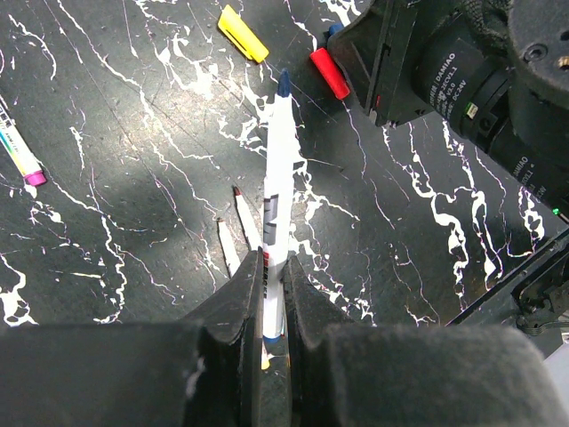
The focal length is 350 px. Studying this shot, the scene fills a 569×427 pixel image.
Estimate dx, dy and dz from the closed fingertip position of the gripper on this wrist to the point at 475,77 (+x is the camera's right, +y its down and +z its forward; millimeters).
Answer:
(90, -81, 6)

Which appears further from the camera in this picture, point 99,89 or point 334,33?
point 334,33

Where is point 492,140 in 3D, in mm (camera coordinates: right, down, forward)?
(99, -35, 159)

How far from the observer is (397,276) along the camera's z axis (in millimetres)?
330

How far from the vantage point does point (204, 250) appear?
0.266m

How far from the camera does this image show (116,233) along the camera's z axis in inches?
9.59

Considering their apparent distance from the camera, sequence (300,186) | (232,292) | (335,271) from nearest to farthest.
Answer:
(232,292), (300,186), (335,271)

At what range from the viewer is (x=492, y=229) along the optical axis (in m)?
0.363

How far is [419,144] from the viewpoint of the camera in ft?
1.040

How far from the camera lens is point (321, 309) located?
0.086 meters

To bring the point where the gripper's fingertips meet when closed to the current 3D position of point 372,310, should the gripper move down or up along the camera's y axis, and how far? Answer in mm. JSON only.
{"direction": "down", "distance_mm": 69}

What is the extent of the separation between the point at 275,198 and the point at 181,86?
0.168 meters

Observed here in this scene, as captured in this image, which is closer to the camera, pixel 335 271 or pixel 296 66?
pixel 296 66

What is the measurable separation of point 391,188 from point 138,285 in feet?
0.740

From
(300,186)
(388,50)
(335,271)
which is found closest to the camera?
(388,50)

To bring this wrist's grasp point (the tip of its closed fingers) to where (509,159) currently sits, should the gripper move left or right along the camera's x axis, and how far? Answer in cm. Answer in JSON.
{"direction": "right", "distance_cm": 10.5}

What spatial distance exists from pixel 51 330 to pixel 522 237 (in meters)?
0.453

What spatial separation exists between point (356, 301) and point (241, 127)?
18.3cm

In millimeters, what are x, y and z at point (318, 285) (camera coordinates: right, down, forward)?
(35, 60, 303)

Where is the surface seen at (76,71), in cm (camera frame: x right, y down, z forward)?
(-13.0, -9.2, 22.1)

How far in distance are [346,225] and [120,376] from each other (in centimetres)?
28.2

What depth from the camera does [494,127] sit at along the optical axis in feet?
0.509

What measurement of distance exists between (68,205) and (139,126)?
0.231 feet

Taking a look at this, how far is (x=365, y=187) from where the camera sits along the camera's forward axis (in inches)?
12.00

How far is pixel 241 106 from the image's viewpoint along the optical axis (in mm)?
259

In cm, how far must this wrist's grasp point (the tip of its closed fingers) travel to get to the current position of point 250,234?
12.1

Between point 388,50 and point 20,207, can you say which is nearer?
point 388,50
